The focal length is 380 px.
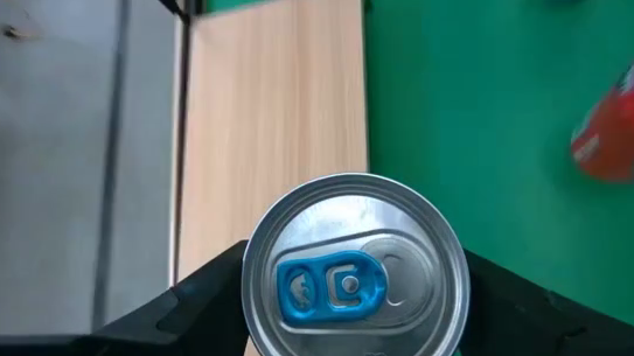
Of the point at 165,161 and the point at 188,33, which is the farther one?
the point at 165,161

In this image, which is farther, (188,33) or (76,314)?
(76,314)

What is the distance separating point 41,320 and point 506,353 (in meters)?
2.05

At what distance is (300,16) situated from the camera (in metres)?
0.39

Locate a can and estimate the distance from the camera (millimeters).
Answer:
(352, 285), 81 millimeters

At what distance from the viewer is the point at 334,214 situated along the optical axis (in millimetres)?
86

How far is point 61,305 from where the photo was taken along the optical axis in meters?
1.58

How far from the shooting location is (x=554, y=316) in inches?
2.49

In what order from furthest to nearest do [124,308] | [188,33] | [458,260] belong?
1. [124,308]
2. [188,33]
3. [458,260]

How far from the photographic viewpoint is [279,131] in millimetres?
370

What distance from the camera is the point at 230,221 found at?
36.6 cm

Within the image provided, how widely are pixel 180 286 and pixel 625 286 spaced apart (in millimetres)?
346

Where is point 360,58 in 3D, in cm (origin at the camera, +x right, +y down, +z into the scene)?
(4.0, -11.1, 35.7)

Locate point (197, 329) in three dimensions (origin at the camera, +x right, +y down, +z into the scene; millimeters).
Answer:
(-19, 24, 59)

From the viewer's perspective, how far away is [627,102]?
218 mm

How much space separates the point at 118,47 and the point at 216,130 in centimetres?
168.8

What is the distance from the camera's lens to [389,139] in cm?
37.5

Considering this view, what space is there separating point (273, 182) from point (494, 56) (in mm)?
238
